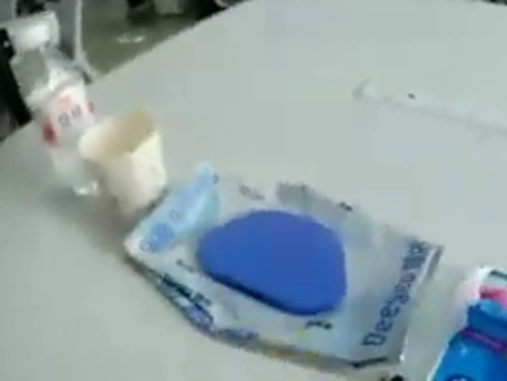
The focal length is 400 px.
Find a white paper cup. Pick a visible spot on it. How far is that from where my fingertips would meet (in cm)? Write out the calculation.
Where the fingertips would meet: at (246, 377), depth: about 12.8 cm
White paper cup: at (111, 141), depth: about 33.1 cm
Forward = object depth - fingertip depth = 33.1 - 12.8 = 20.3 cm
Right of the fingertips: about -9.7 cm
Down from the fingertips: about -11.6 cm
Straight-line distance = sqrt(forward^2 + right^2 + down^2) = sqrt(20.3^2 + (-9.7)^2 + (-11.6)^2) = 25.3 cm
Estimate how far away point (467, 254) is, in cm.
24.0
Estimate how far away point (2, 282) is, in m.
0.322
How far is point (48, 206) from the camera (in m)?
0.396
